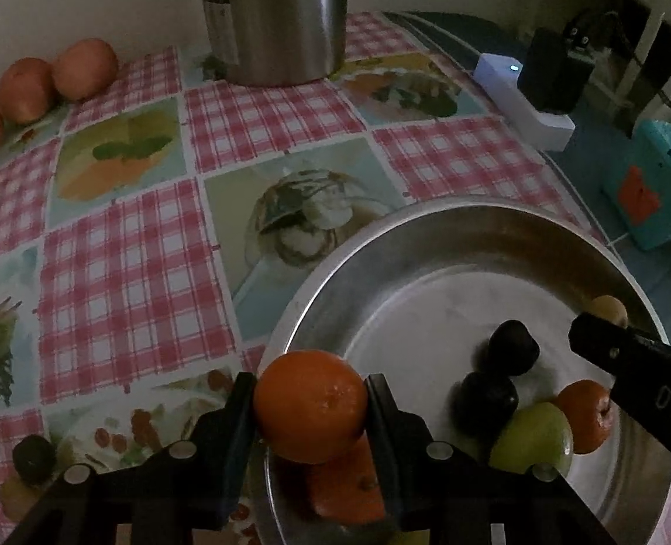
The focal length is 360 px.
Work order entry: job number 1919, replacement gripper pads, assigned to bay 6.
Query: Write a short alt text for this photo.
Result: A black gripper holding an orange fruit at the edge of a metal bowl of fruit.
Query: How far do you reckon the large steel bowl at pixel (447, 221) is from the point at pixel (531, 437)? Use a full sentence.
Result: A string stretched from the large steel bowl at pixel (447, 221) to the point at pixel (531, 437) would measure 112 mm.
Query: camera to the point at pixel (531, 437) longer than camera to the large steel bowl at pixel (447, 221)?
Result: no
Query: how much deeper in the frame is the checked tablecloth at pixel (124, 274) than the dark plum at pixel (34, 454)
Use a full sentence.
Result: Seen from the camera, the checked tablecloth at pixel (124, 274) lies further off than the dark plum at pixel (34, 454) by about 71 mm.
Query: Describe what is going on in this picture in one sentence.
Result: A black gripper holds an orange fruit over the edge of a metal bowl with several other fruits in it, on a table with a patterned tablecloth.
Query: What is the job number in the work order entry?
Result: The job number is 1919.
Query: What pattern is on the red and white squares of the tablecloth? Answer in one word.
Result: Checked
